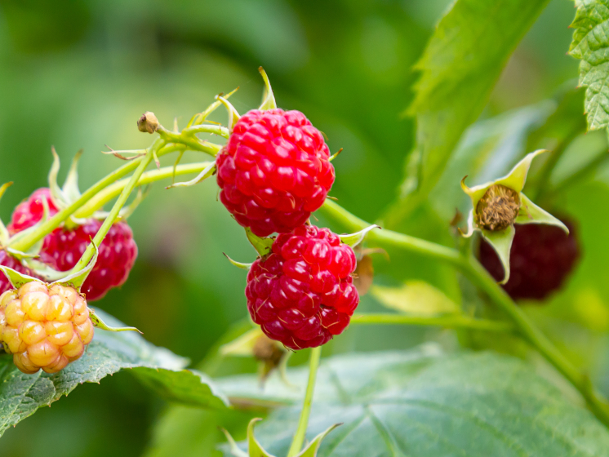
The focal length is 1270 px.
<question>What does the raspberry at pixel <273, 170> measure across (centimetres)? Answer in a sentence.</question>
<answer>To fit around the raspberry at pixel <273, 170>, the fingers should spread 1.7 centimetres.</answer>
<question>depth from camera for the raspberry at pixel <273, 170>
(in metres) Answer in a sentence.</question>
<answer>From where the picture was taken, the raspberry at pixel <273, 170> is about 0.175 metres away.</answer>
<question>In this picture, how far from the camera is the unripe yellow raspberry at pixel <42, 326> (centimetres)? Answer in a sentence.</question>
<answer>The depth of the unripe yellow raspberry at pixel <42, 326> is 17.9 centimetres.</answer>
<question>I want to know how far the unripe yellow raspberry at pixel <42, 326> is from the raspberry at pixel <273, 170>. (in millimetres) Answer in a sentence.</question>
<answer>Measured in 3D, the distance from the unripe yellow raspberry at pixel <42, 326> to the raspberry at pixel <273, 170> is 39 millimetres.</answer>
